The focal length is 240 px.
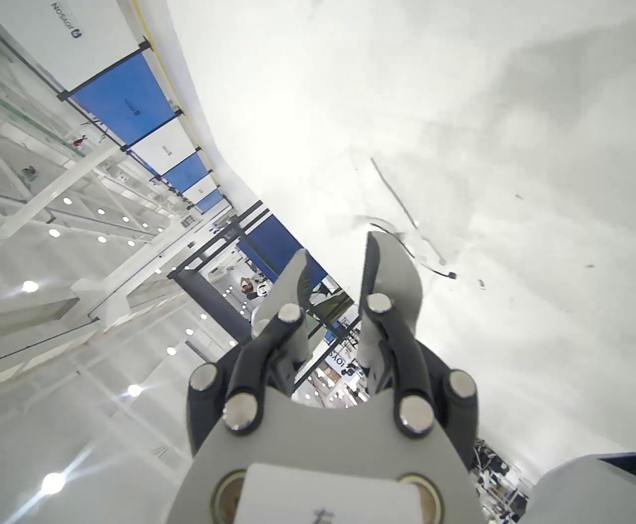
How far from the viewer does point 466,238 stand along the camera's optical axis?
0.489ft

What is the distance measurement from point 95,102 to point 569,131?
14.408 feet

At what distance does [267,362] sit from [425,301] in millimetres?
232

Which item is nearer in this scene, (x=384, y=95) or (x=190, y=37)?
(x=384, y=95)

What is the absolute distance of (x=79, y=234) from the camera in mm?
4569

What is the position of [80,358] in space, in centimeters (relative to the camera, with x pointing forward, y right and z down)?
(344.3, -393.8, 172.6)

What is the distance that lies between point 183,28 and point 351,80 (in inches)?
8.99

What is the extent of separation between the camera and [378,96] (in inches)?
4.86

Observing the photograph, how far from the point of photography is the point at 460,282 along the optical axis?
0.19 m

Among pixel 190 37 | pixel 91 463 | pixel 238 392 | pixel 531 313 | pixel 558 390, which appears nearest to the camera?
pixel 238 392

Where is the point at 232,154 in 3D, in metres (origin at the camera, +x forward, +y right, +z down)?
(0.475, -0.186, -0.197)

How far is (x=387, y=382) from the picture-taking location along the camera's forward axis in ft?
0.25

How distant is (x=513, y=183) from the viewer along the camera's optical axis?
10.3 centimetres

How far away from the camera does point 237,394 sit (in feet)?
0.21

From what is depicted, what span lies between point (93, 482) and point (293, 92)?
15.414 feet

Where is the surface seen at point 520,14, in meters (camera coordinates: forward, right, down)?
(0.063, 0.058, -0.071)

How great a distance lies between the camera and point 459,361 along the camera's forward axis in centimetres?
32.2

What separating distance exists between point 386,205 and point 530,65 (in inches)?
4.83

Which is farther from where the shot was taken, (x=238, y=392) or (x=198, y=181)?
(x=198, y=181)

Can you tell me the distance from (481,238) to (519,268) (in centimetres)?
2.6

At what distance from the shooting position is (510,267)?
0.14 metres

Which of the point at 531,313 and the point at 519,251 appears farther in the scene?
the point at 531,313

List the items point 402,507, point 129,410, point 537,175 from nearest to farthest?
1. point 402,507
2. point 537,175
3. point 129,410
